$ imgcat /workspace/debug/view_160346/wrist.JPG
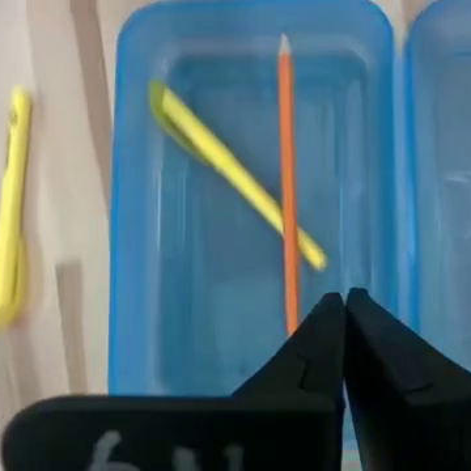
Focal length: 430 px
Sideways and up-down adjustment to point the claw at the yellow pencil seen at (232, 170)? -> Needs 2 inches left and 0 inches up to point at the yellow pencil seen at (232, 170).
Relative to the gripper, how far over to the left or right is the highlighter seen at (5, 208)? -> Estimate: 7 inches left.
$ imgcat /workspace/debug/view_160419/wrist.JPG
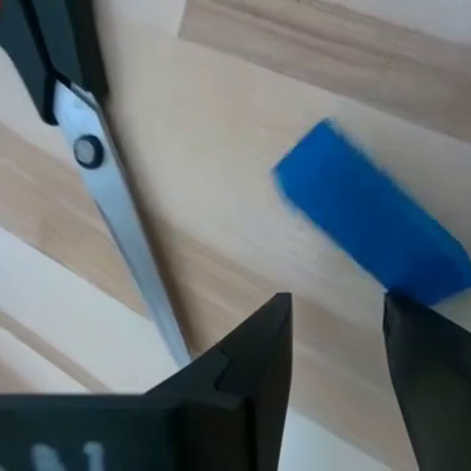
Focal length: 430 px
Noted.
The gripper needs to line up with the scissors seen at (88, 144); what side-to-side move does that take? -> Just about 3 inches left.
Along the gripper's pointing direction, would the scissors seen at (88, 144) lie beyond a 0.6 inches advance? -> Yes
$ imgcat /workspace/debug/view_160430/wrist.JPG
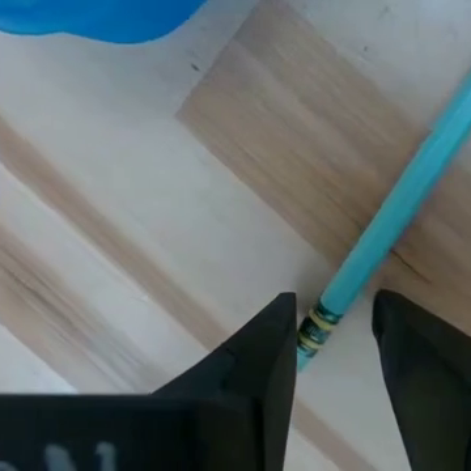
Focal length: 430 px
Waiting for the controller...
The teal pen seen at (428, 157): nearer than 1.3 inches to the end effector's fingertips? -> No
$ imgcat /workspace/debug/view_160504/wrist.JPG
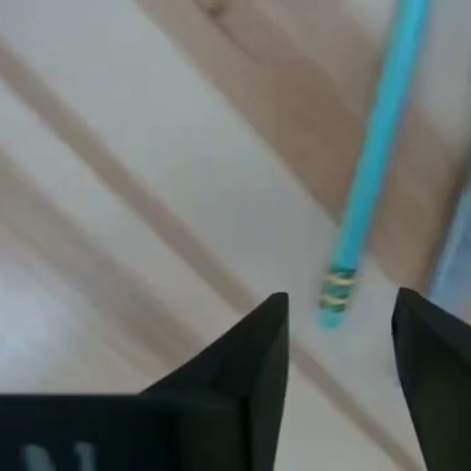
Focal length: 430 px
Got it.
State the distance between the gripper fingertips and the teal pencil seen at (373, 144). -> Estimated at 2 inches.
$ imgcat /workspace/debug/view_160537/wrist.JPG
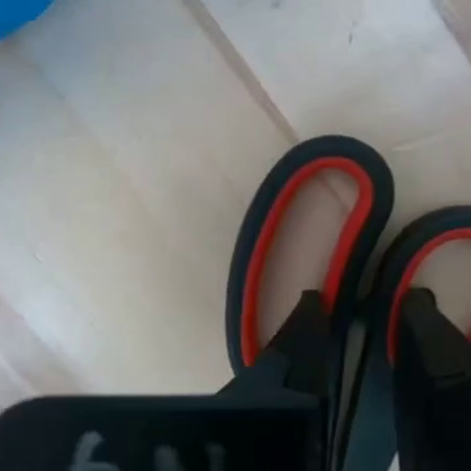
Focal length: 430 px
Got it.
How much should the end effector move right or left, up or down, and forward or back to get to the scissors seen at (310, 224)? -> 0 inches left, 1 inch up and 0 inches back in the hand's frame.
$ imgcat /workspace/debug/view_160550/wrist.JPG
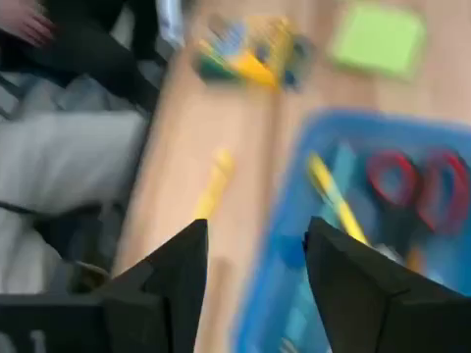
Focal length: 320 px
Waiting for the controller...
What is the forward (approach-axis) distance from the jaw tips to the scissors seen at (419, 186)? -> Around 5 inches to go.
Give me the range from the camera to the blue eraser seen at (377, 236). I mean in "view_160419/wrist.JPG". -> About 4 inches.
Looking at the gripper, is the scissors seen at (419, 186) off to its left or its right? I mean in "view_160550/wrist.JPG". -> Right, as far as I can tell.
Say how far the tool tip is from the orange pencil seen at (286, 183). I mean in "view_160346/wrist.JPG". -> Distance is 6 inches.
